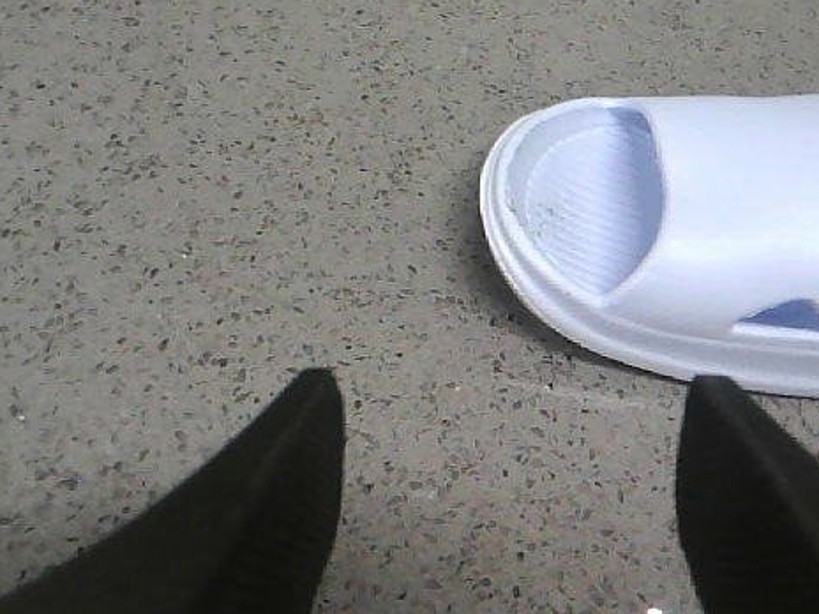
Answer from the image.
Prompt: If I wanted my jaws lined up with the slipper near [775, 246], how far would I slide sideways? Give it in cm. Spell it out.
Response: seven centimetres to the right

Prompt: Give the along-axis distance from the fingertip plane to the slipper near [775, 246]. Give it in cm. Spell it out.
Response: eleven centimetres

